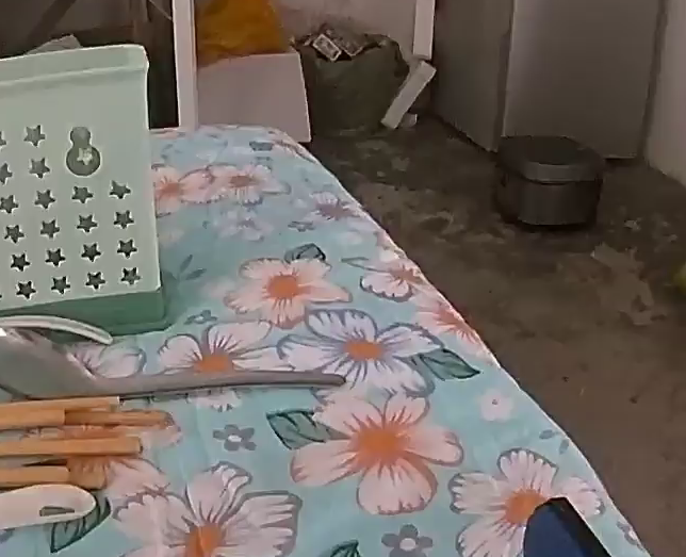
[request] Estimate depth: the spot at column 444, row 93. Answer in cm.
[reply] Approx. 234.9 cm.
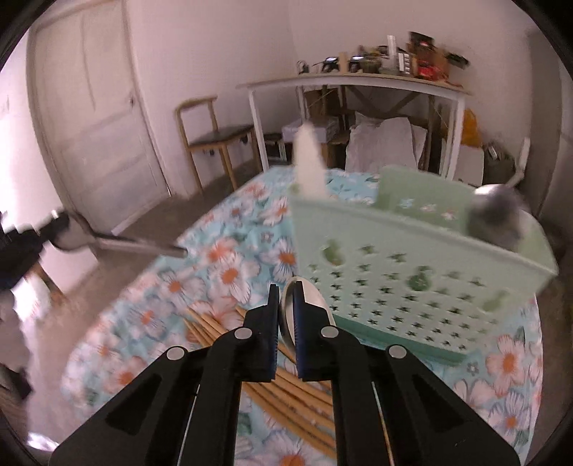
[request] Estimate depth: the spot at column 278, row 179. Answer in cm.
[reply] Approx. 44.2 cm.
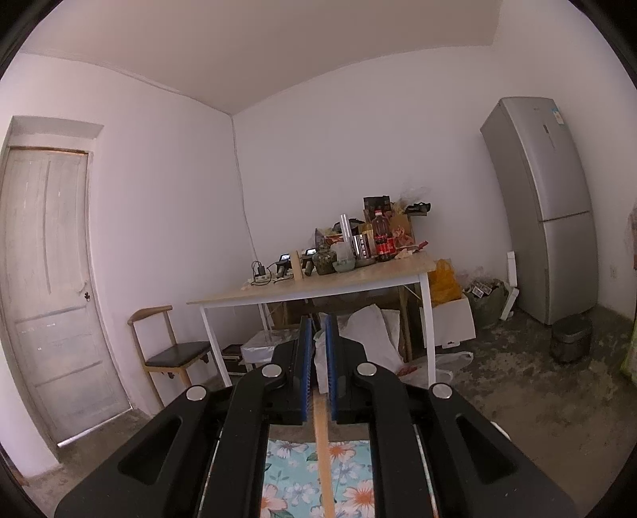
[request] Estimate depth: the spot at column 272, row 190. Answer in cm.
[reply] Approx. 243.7 cm.
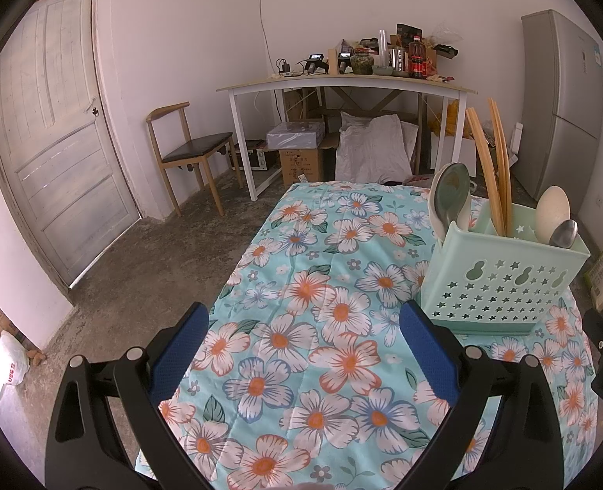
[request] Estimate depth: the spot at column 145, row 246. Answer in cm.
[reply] Approx. 124.1 cm.
